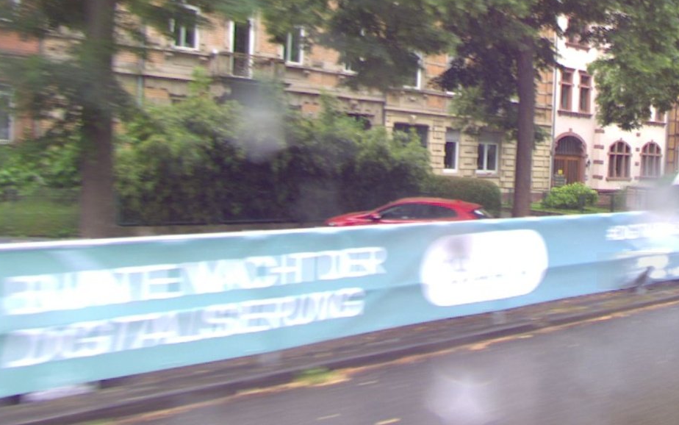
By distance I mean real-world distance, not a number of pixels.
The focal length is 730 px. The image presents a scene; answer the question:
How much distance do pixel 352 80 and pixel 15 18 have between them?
17.7 ft

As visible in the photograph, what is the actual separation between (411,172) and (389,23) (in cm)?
1241

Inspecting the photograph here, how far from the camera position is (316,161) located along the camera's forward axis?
70.1 feet

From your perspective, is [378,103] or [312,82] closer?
[312,82]

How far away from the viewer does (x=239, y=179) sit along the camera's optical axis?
20270 millimetres

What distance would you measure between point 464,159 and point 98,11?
2461cm

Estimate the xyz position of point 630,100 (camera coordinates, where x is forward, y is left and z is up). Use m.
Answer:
(26.17, -10.97, 4.06)

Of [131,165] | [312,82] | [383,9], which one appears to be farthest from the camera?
[312,82]

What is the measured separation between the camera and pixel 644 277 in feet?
22.2

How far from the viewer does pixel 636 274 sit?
22.0ft

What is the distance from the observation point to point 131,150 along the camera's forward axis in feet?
62.3

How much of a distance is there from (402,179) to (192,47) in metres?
9.11

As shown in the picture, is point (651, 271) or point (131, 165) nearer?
point (651, 271)

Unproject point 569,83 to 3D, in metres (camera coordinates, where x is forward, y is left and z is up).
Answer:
(38.92, -12.77, 6.87)

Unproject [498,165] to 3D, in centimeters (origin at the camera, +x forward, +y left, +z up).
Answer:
(3635, -809, 228)

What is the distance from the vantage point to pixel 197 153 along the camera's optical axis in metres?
19.1

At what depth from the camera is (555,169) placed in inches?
1521

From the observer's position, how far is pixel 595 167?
40.5 metres

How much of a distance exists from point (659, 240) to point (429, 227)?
9.90 m

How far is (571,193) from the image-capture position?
3256cm

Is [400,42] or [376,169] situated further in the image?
[376,169]

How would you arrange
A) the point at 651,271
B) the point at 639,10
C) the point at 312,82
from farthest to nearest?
the point at 312,82, the point at 639,10, the point at 651,271

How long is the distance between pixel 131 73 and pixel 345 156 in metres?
8.36
